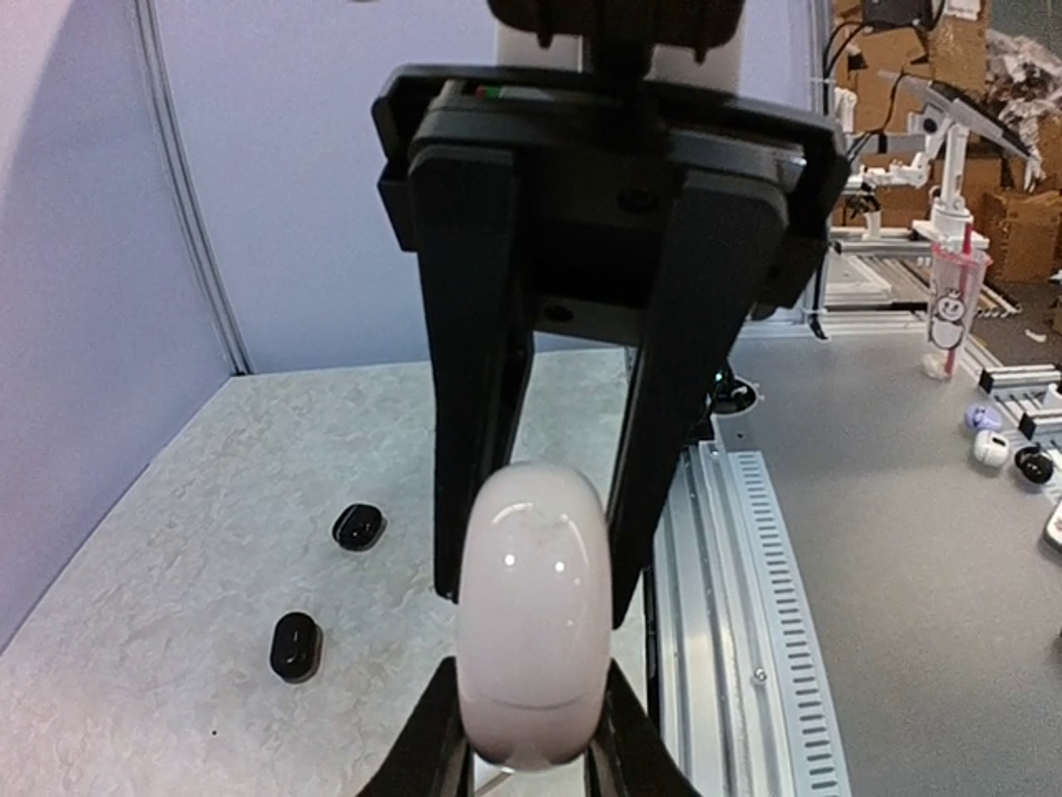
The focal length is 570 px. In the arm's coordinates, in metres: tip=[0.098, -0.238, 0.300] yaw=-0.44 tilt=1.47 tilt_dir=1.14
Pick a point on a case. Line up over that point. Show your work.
Case: pixel (535, 605)
Going straight down, the gripper lands at: (528, 682)
Gap right in the picture ≈ 0.005 m
Gap up in the picture ≈ -0.010 m (measured parallel to the ground, though from here the point appears above the landing spot)
Picture right, in the arm's axes = (cos(yaw), sin(yaw)) = (cos(-0.44), sin(-0.44)) = (0.905, -0.426)
Picture up, in the arm's axes = (-sin(yaw), cos(yaw)) = (0.426, 0.905)
Move = gap right · picture right + gap up · picture up = 0.005 · (0.905, -0.426) + (-0.010) · (0.426, 0.905) = (0.000, -0.011) m
New position = tip + move = (0.098, -0.238) + (0.000, -0.011) = (0.098, -0.249) m
Length of the move = √(0.000² + (-0.011)²) = 0.011 m
Already lined up (within 0.02 m)? 0.011 < 0.02, so yes
